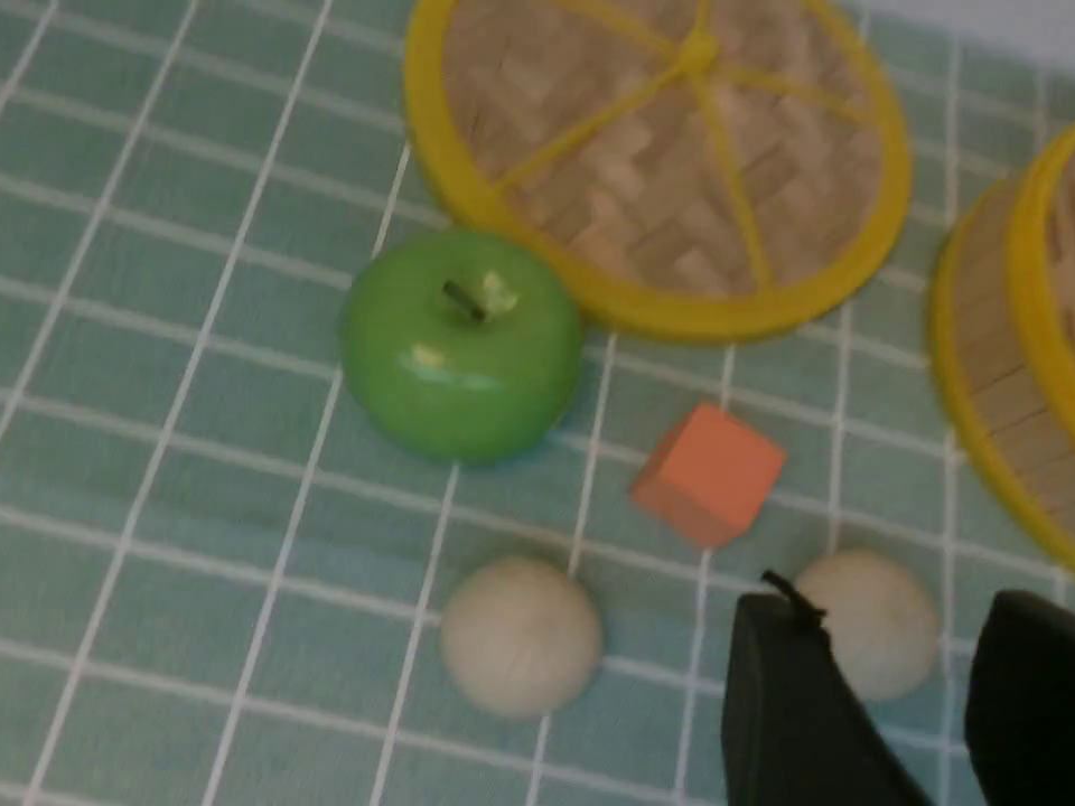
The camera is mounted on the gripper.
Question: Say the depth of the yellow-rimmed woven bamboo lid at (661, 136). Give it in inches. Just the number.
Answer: 15.6

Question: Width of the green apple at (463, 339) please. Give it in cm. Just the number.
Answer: 7.5

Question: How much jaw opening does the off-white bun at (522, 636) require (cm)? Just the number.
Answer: 4.8

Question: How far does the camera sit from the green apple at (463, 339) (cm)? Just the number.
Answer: 30.0

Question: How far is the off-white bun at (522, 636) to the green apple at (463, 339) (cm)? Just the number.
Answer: 9.0

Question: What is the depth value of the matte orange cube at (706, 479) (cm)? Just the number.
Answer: 33.8

